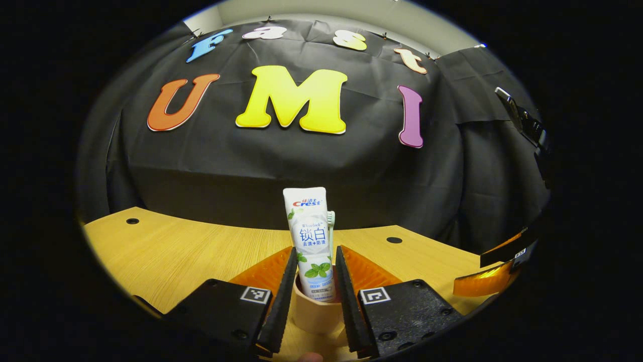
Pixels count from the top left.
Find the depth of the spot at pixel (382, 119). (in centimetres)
50.2 cm
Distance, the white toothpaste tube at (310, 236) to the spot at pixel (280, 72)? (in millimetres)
555 mm
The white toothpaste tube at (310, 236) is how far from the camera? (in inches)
5.2 in
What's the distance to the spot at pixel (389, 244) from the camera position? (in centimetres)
38.6 cm
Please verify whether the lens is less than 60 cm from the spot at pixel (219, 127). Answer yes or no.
Yes
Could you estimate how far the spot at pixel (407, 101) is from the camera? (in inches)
20.3 in
